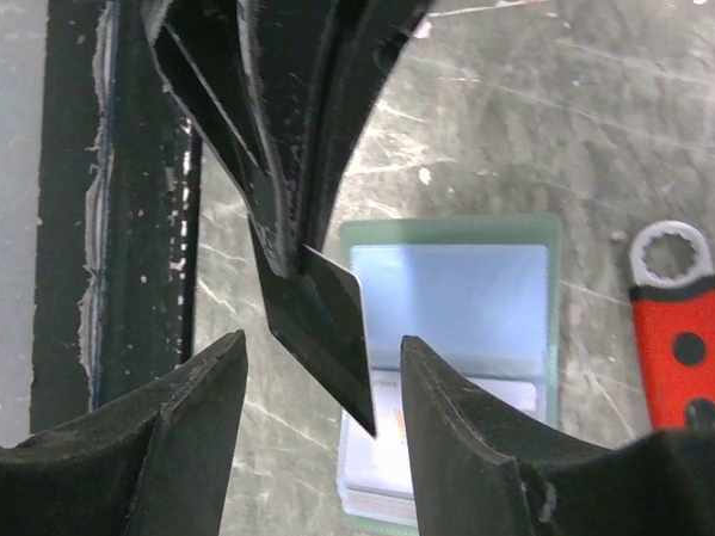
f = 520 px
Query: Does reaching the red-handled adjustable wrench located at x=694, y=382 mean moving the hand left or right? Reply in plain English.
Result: Measured against the claw, the red-handled adjustable wrench located at x=694, y=382 lies right.
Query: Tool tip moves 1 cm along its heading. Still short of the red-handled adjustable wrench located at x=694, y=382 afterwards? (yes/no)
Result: yes
